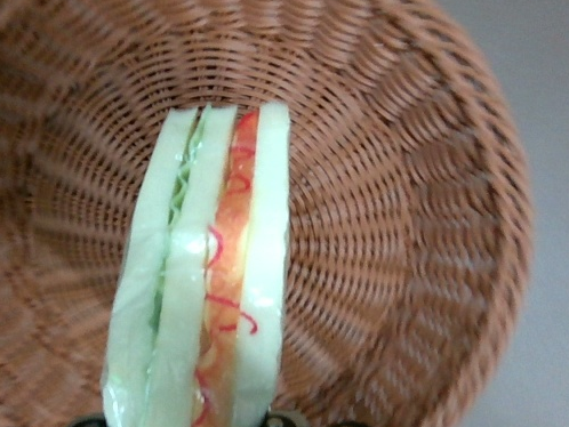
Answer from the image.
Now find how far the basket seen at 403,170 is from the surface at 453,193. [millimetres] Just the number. 29
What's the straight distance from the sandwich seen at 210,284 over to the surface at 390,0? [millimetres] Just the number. 152
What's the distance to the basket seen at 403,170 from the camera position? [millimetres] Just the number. 244
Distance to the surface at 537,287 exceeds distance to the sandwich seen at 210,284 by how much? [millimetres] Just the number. 158
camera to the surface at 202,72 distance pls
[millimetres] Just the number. 229
